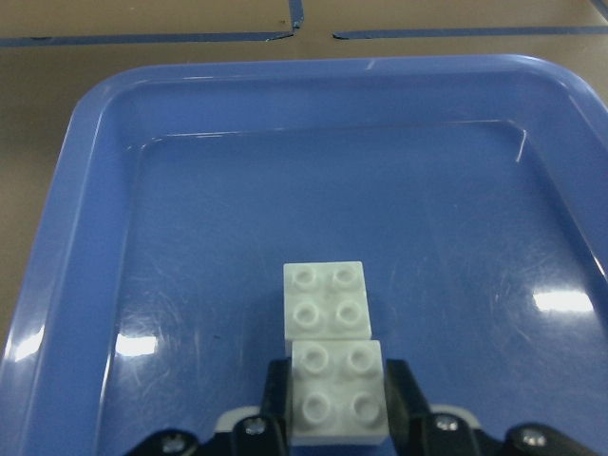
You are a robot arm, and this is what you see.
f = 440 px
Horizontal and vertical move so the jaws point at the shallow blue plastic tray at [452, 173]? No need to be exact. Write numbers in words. seven centimetres right; eight centimetres up
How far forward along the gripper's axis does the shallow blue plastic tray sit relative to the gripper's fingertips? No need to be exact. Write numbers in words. eight centimetres
